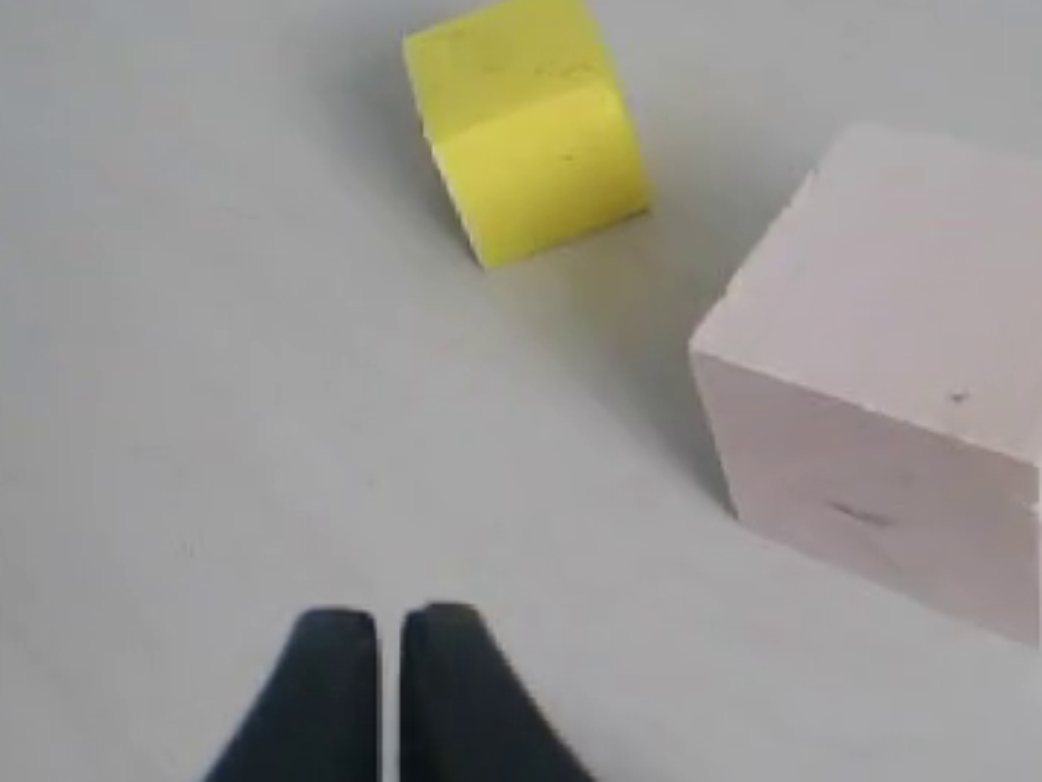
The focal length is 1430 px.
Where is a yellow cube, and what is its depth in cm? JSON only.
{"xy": [529, 129], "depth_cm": 44.9}
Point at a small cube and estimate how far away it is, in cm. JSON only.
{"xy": [938, 354], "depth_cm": 31.1}
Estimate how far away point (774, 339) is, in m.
0.329
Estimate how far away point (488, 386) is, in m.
0.457
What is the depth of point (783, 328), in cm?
33.0
